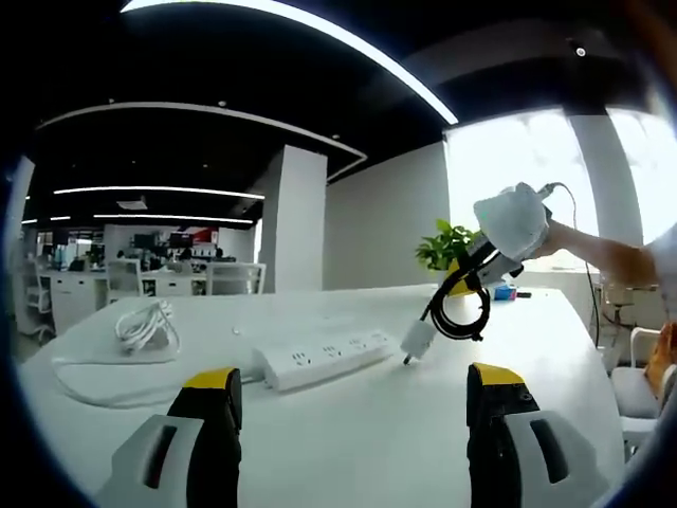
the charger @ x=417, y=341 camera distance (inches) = 11.2
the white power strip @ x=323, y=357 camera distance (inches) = 10.3
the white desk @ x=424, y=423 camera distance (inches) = 6.4
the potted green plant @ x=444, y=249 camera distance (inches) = 37.2
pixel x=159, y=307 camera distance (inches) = 11.4
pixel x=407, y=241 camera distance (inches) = 108.2
